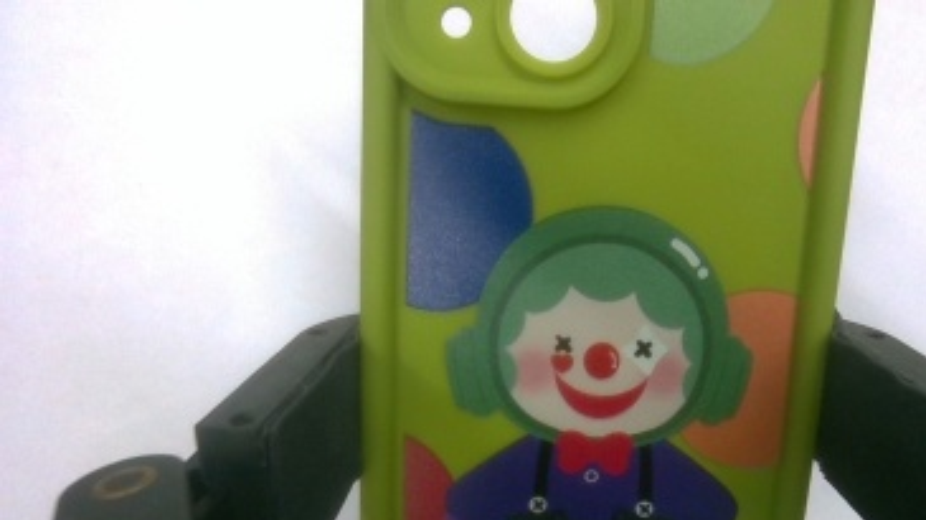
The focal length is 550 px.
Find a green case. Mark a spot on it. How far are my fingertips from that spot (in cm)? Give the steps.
Where the fingertips would meet: pixel (580, 335), depth ≈ 11.2 cm
Green case: pixel (607, 183), depth ≈ 7.7 cm
Forward = object depth - fingertip depth = 7.7 - 11.2 = -3.5 cm
Right of the fingertips ≈ 0.1 cm
Down from the fingertips ≈ -2.3 cm
Distance = √(forward² + right² + down²) = √((-3.5)² + 0.1² + (-2.3)²) = 4.2 cm
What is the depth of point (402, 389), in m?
0.08
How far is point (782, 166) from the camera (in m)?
0.08
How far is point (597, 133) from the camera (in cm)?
7.6
